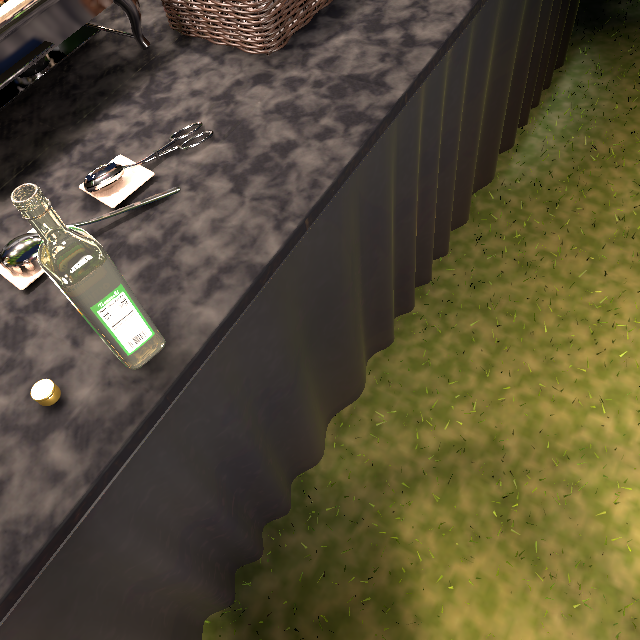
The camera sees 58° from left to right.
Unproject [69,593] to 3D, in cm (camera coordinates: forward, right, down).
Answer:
(73.8, -32.4, 35.4)

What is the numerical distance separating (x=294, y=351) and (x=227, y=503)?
1.023 feet

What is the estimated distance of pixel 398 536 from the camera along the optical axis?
4.355ft

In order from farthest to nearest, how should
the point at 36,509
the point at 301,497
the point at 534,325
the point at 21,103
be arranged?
the point at 534,325 → the point at 301,497 → the point at 21,103 → the point at 36,509

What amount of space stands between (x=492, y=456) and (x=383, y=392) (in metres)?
0.32

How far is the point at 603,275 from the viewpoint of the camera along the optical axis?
1655 millimetres

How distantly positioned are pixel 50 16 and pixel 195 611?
3.864ft

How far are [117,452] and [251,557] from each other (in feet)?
2.31

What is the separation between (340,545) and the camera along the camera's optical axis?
1.33 metres

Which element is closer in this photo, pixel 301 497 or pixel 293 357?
pixel 293 357

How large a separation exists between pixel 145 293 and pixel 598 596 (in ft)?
3.66

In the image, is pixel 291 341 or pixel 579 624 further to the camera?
pixel 579 624

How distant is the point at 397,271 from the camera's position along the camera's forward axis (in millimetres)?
1471

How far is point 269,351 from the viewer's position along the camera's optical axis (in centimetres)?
95.7

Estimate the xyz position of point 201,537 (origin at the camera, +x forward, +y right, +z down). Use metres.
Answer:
(1.059, -0.220, 0.404)

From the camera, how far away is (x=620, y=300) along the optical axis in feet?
5.25

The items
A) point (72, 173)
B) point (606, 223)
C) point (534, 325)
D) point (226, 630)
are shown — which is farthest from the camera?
point (606, 223)

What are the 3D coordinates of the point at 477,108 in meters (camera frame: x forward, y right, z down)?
(1.452, 0.401, -0.538)

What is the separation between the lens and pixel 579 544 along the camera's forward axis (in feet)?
4.17

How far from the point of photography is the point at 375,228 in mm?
1178

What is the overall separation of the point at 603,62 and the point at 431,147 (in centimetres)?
138.0

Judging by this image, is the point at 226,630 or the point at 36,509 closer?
the point at 36,509

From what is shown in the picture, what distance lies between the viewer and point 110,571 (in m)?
0.81
